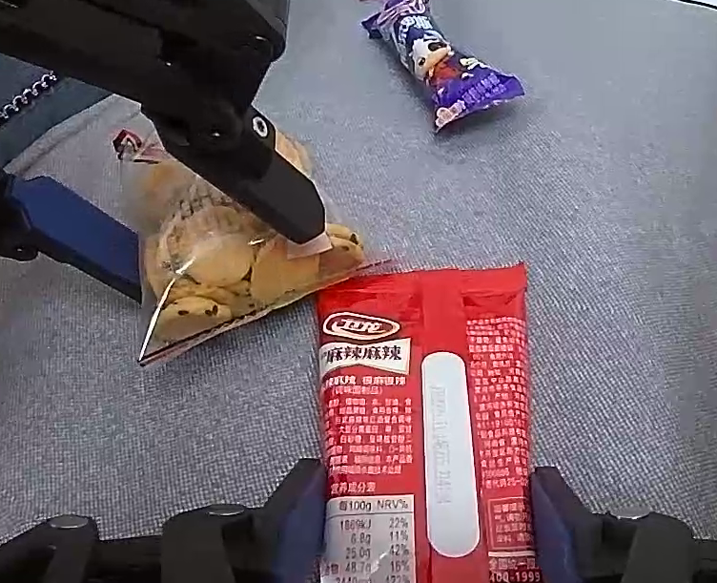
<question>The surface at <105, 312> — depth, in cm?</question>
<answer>About 22.0 centimeters.</answer>
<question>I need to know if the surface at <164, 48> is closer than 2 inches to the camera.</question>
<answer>No.</answer>
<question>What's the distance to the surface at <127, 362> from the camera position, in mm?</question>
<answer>About 206 millimeters.</answer>
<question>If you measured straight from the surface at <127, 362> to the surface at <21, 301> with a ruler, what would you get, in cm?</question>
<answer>About 5.2 centimeters.</answer>
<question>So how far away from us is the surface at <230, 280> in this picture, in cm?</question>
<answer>About 18.7 centimeters.</answer>
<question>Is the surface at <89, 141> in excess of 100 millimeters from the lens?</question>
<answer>Yes.</answer>
